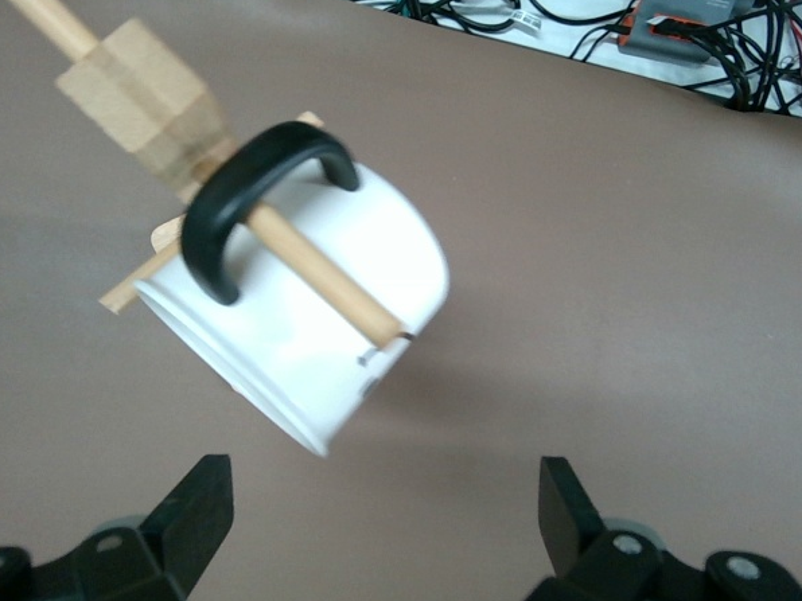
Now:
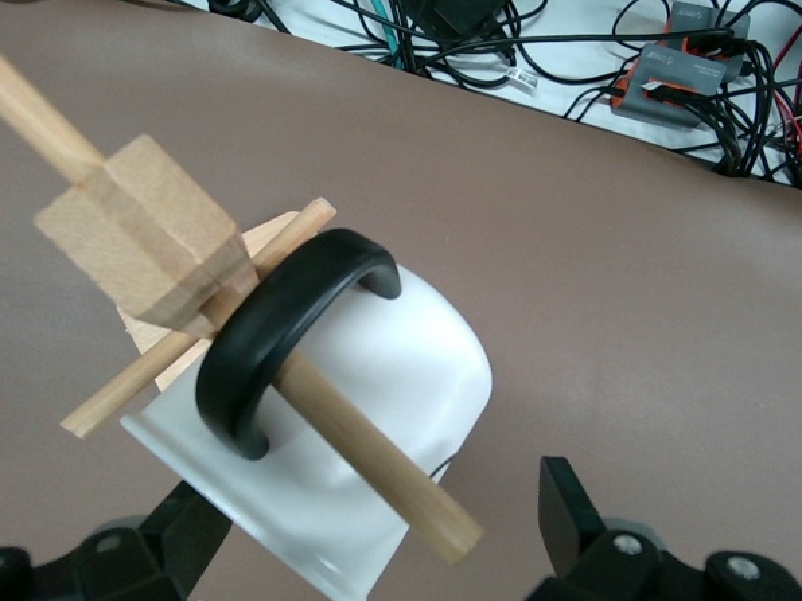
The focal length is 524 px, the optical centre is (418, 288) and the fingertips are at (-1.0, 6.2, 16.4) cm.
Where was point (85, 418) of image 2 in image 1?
[118, 296]
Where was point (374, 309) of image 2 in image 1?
[338, 199]
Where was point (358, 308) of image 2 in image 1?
[325, 198]
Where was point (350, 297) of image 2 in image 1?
[318, 189]
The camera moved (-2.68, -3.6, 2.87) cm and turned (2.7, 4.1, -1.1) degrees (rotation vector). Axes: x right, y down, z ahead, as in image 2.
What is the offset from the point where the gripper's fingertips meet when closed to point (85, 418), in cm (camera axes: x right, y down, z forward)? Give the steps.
Same point in image 1: (118, 296)
Lens distortion: small
Corrected for the turn = (118, 296) rotated by (-2.7, -4.1, 1.1) degrees = (65, 315)
Disparity in y = 315 - 418 = -103 px
Pixels from centre = 315 - 288 = 27 px
Depth = (focal length * move down - pixels from centre * move ahead) / disparity = (524 * (-3.6) - 27 * 2.87) / (-103) = (-1886.4 - 77.49) / (-103) = -1963.89 / (-103) = 19.1 cm
Right of the camera ~ -12.3 cm
Down from the camera ~ 4.8 cm
From the fingertips = (right, down, depth) - fingertips = (-12.3, 4.8, 19.1) - (-1.0, 6.2, 16.4) = (-11.3, -1.4, 2.7) cm
Between the fingers? no
